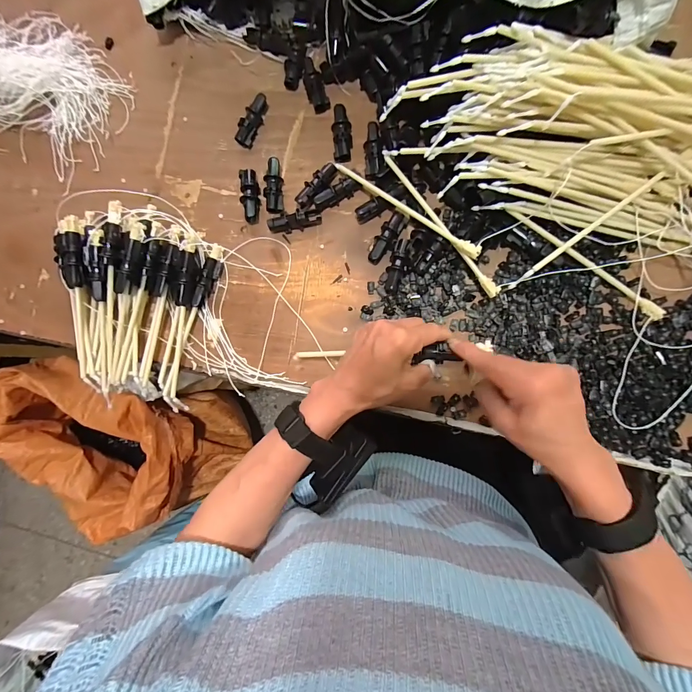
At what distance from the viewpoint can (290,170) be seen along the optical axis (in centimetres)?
45.9

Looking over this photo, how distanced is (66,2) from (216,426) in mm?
771

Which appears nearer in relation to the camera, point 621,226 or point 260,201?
point 621,226

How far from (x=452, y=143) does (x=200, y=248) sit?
32.6 cm

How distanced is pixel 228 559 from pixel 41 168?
0.591 m

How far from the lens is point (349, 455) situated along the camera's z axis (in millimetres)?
315

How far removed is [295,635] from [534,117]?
18.07 inches

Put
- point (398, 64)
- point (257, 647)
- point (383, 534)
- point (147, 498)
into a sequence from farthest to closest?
point (147, 498) → point (398, 64) → point (383, 534) → point (257, 647)

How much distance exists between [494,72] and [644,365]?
336 mm

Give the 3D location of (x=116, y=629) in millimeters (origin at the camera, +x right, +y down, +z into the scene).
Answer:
(-146, 180, 220)

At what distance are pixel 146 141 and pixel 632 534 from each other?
693 mm

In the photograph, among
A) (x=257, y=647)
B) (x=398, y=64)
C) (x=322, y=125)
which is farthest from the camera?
(x=322, y=125)

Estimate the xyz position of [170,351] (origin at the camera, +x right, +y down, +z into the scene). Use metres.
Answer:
(-0.223, 0.007, 0.439)

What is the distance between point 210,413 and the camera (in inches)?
31.73

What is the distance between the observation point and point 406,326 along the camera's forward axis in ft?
1.022

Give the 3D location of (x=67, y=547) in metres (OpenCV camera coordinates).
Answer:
(-0.884, 0.639, 1.098)

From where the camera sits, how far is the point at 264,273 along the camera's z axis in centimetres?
44.0

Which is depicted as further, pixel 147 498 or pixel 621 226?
pixel 147 498

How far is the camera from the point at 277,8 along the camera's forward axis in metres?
0.475

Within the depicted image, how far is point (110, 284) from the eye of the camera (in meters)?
0.423

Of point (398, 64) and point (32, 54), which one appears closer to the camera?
point (398, 64)

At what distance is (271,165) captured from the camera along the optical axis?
1.450 ft

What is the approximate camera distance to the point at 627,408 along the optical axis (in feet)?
1.201
